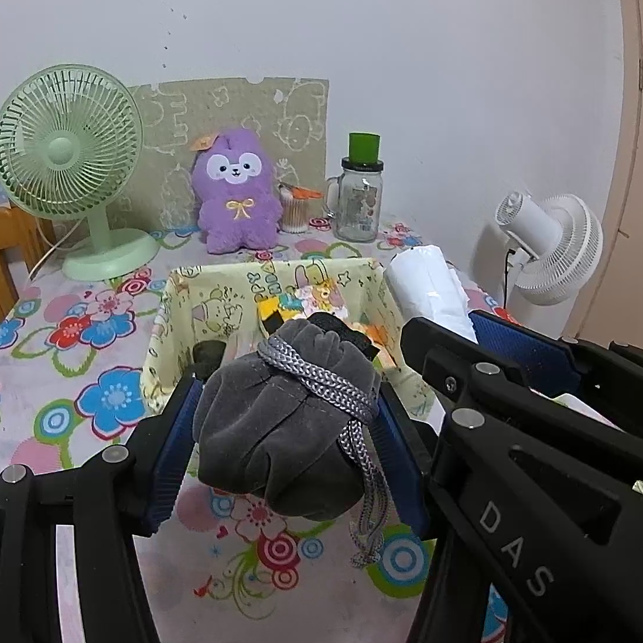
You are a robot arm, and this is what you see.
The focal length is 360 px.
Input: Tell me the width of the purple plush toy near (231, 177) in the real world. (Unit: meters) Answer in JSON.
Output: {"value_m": 0.124}
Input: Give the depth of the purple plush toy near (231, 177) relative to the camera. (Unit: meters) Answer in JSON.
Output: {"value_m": 0.552}
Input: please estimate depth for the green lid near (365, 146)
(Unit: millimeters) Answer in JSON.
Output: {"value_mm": 537}
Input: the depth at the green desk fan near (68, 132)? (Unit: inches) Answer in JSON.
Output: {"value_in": 13.9}
